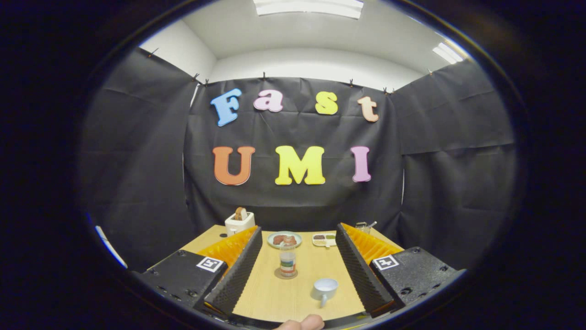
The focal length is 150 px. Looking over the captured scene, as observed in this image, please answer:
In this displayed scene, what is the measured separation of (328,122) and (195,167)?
3.505 ft

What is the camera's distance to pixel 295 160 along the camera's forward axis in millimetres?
1017

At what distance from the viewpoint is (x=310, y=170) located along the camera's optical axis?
1.02 metres

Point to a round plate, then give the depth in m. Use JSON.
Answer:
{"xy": [276, 245], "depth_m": 0.708}

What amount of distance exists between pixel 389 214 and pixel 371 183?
0.38 m

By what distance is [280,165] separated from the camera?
1.00 meters

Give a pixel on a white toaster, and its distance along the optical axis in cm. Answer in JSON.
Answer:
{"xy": [240, 223], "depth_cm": 69.0}

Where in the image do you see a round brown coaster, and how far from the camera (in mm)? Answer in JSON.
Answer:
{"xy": [280, 276], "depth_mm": 445}

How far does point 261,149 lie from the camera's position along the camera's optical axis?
1004mm

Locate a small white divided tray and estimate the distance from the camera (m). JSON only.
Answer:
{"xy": [324, 239], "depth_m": 0.775}

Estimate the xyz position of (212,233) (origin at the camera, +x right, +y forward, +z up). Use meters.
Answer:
(-0.528, 0.753, -0.452)

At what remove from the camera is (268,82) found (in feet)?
3.41

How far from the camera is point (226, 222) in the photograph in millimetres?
681

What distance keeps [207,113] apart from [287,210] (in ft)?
3.48

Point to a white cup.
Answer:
(324,289)

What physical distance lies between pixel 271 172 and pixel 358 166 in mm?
624

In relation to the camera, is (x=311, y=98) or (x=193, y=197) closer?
(x=193, y=197)

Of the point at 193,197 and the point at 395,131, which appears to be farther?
the point at 395,131

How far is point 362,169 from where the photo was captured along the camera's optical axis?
3.425 ft

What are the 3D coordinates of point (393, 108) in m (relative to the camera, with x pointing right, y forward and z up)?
(0.915, 1.099, 0.678)

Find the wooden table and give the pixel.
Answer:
(265, 298)

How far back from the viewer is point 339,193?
1018 millimetres
